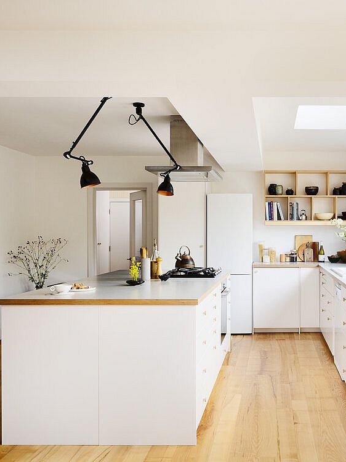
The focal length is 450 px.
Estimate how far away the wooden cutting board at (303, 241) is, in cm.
639.8
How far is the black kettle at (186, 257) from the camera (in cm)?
423.8
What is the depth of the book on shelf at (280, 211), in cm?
614.5
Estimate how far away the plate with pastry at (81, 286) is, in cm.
309.0
